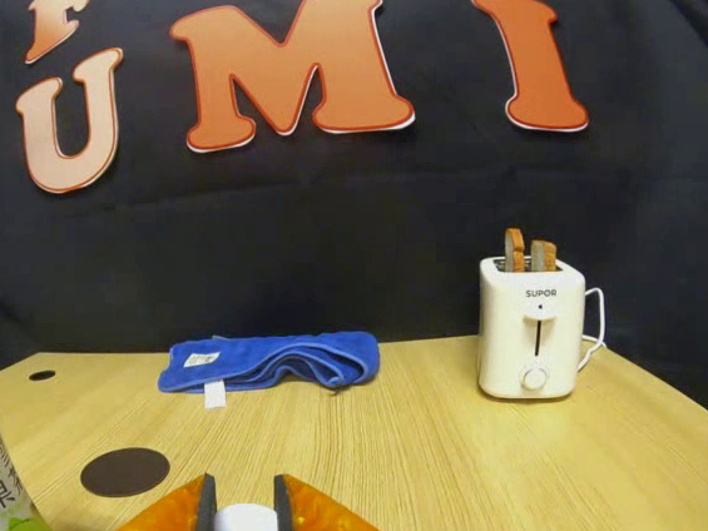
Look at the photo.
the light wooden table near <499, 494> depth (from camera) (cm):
26
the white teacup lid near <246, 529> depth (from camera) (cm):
10
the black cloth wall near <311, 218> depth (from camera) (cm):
62
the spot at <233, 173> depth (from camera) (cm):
61
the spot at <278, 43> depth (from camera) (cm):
57
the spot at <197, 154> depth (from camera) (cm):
61
